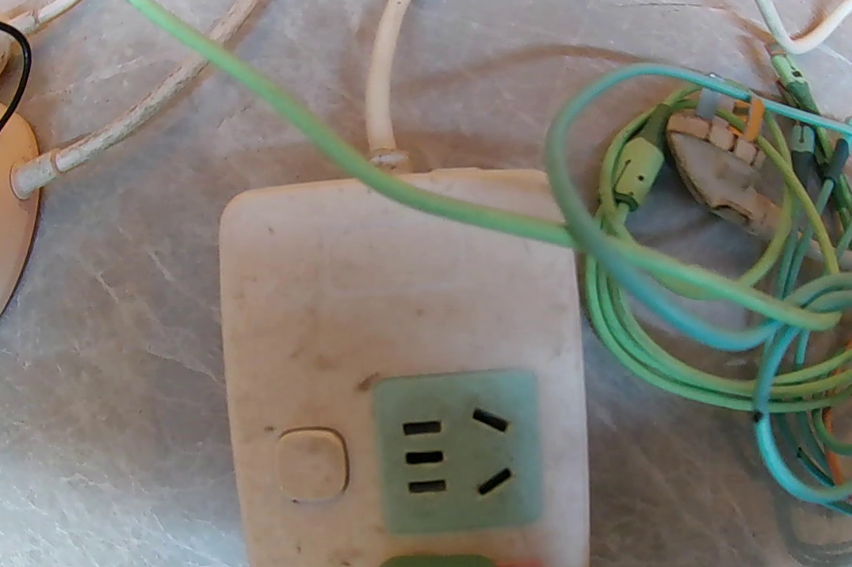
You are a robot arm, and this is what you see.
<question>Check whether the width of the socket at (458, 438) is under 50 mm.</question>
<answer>yes</answer>
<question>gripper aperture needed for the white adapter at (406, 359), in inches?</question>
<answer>I'd put it at 3.0 in.</answer>
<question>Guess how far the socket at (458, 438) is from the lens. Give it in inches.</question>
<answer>The depth is 4.3 in.</answer>
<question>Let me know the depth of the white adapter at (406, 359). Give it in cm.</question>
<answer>Looks like 11.0 cm.</answer>
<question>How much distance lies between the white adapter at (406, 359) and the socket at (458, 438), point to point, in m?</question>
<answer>About 0.020 m, straight-line.</answer>
